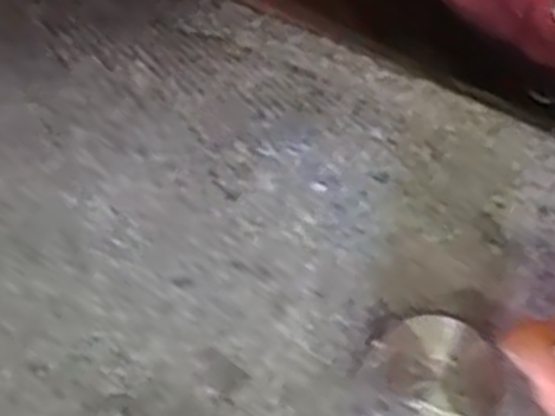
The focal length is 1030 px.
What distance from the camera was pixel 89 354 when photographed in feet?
0.929

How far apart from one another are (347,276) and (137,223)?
0.062 meters

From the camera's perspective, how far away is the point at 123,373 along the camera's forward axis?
0.281 meters

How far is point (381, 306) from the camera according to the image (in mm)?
286

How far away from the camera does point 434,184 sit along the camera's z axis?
0.298 meters

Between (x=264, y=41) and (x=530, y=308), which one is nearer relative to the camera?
(x=530, y=308)

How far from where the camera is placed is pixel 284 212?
29.5cm

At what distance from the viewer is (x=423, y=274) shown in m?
0.289

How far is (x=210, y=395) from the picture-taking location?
0.279 meters

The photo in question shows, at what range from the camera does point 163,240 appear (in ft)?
0.961

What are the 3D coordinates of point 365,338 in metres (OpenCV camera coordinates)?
(0.024, 0.036, 0.283)

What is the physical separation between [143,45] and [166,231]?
5.9 cm

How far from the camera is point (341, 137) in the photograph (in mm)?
303

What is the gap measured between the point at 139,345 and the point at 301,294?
0.154 feet

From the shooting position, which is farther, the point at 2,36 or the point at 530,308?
the point at 2,36

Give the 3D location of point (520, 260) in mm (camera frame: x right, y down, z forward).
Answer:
(69, 15, 290)

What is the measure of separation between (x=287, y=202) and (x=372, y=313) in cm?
4.1

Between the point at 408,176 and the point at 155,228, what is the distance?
0.075 metres

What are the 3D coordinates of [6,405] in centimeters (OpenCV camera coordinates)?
(-7.4, 5.4, 27.9)

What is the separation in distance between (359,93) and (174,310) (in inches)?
3.34
